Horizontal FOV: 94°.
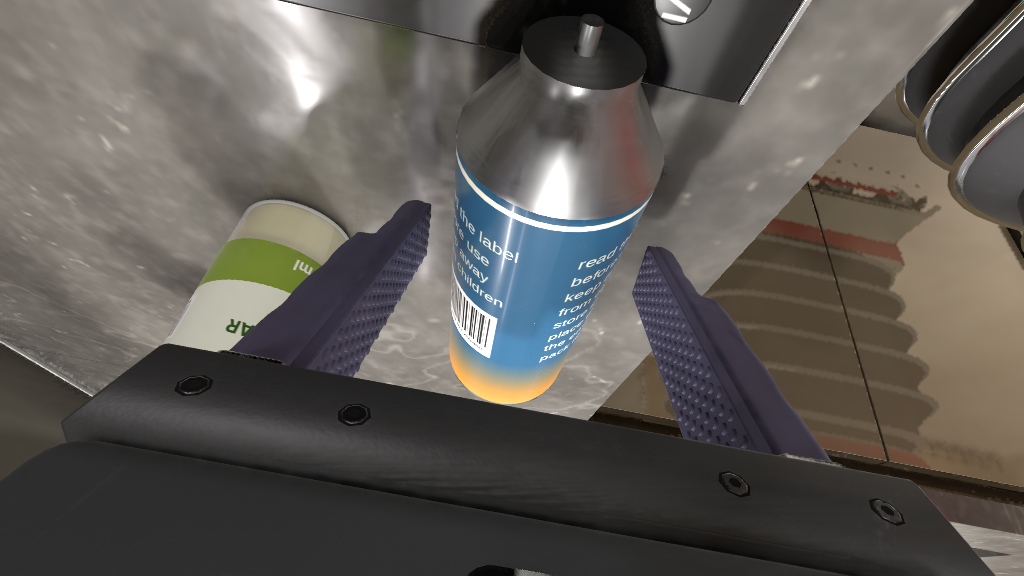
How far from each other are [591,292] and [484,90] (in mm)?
80

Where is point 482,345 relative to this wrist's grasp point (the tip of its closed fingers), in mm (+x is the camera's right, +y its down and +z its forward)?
(-23, 42, 6)

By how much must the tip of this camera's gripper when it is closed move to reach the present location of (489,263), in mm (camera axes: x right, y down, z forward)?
(-18, 8, -45)

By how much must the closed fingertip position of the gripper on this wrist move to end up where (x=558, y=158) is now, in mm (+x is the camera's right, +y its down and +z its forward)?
(3, -18, -80)

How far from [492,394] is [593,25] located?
0.184 meters

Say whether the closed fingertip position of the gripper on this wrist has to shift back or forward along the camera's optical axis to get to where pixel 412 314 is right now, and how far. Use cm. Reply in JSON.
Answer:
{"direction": "forward", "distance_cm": 12.3}

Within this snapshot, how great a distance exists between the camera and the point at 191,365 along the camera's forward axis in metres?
0.075

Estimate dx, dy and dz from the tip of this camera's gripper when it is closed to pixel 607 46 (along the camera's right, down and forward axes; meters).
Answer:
(0.016, -0.049, -0.077)

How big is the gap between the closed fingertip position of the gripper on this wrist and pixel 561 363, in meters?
0.068

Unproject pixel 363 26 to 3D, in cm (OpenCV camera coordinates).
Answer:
(-5.1, -9.0, 16.5)

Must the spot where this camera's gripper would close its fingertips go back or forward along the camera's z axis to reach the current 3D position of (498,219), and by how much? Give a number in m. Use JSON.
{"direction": "back", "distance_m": 0.064}

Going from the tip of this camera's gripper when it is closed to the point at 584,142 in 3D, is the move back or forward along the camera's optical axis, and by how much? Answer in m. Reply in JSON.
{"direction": "back", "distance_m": 0.081}

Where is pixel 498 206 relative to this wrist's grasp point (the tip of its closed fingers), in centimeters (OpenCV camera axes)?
(-1.4, -0.7, -6.8)

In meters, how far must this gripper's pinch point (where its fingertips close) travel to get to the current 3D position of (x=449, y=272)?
0.088

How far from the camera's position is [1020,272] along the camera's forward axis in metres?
0.844

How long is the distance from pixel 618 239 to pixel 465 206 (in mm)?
50

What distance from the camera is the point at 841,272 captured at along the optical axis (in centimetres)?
77.8

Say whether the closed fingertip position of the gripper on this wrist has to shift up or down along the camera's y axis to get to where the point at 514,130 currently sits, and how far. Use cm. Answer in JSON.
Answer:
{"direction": "up", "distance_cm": 2.6}

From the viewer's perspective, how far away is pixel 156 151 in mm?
231

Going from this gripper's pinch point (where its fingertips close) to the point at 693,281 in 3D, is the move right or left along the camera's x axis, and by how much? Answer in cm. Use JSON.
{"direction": "right", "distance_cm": 8.7}
